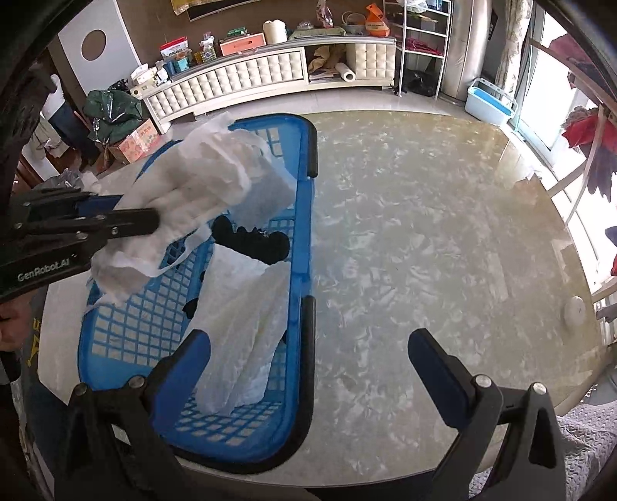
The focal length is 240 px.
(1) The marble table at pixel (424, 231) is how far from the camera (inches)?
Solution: 10.6 inches
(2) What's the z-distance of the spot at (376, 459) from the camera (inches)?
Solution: 6.5 inches
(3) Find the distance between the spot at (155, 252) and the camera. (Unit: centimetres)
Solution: 14.6 centimetres
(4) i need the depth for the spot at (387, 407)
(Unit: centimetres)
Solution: 18.9 centimetres
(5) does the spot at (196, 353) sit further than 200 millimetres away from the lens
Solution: nope
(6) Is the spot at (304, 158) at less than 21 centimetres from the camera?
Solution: yep
